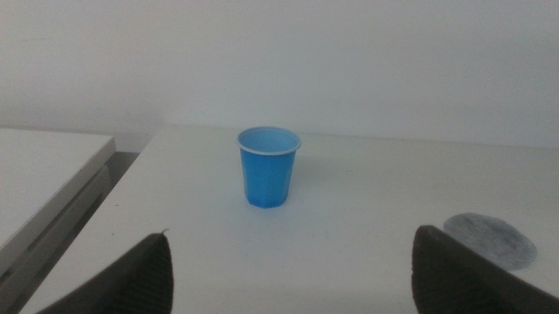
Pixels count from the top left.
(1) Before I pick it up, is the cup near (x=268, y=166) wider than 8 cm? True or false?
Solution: False.
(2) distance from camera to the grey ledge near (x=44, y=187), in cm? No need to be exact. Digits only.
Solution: 48
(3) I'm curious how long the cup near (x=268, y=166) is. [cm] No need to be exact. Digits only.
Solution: 9
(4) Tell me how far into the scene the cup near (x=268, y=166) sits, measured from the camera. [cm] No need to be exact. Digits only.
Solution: 42
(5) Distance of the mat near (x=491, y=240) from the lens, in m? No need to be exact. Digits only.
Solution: 0.42
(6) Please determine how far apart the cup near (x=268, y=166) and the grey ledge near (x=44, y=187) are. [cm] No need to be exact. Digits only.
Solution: 28
